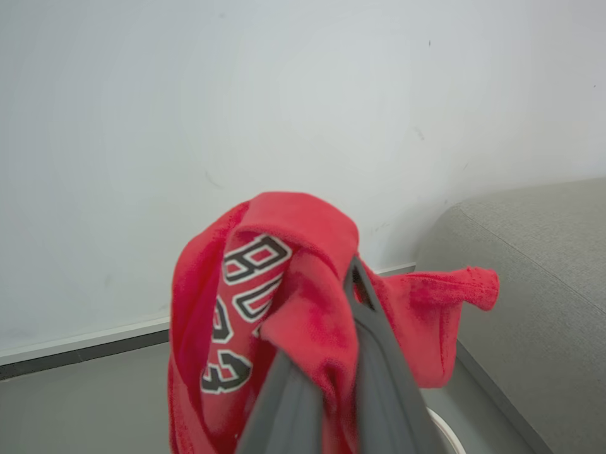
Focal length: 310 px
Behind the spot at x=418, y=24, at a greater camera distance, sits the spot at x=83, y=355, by 12 cm.
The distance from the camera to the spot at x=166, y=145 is 52 cm.
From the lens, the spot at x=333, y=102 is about 56 cm away.
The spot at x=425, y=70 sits 59 cm from the camera.
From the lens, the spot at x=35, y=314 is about 59 cm away.
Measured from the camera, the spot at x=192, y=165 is 54 cm away.
